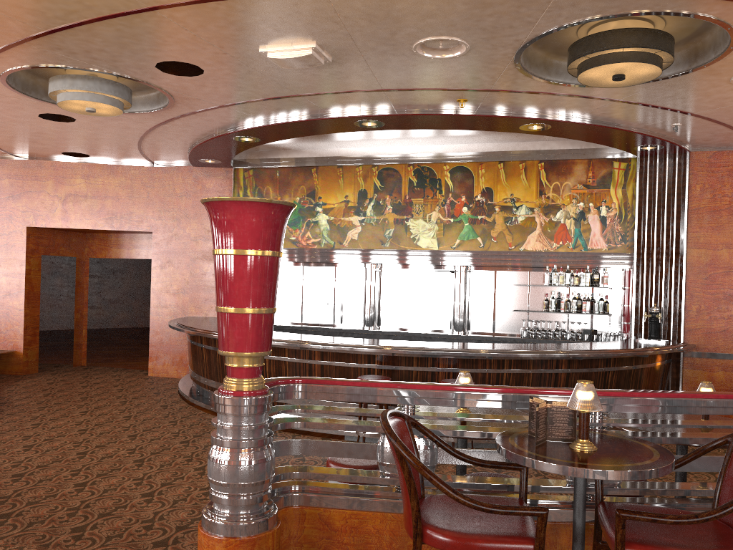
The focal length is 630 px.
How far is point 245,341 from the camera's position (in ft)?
8.18

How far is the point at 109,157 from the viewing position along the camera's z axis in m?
10.4

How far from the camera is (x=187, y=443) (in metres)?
6.51

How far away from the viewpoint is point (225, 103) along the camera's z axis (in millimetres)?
6904

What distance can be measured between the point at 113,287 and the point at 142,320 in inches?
57.8

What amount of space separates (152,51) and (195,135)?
10.5 feet

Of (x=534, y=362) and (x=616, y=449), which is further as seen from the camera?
(x=534, y=362)

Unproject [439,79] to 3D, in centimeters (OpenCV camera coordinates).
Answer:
(67, -189, 588)

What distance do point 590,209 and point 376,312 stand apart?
3518mm

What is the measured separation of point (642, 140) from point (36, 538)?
744cm

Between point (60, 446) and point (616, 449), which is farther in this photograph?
point (60, 446)

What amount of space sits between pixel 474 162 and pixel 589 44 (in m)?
4.60

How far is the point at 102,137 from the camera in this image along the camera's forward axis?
880cm

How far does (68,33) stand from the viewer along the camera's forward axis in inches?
197

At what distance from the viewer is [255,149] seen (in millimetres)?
10320

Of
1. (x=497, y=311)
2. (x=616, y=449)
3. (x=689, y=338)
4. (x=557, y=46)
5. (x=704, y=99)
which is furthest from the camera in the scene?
(x=497, y=311)

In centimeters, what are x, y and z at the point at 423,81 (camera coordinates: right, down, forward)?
(53, -189, 596)

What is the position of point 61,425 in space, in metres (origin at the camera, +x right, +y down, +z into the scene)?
(-3.41, 1.59, 7.10)

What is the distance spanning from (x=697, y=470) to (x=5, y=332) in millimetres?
10686

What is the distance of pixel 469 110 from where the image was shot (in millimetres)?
6851

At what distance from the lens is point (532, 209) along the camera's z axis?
9.23 metres

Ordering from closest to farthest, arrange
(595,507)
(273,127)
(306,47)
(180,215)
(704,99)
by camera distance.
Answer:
(595,507) < (306,47) < (704,99) < (273,127) < (180,215)

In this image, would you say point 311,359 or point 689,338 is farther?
point 689,338
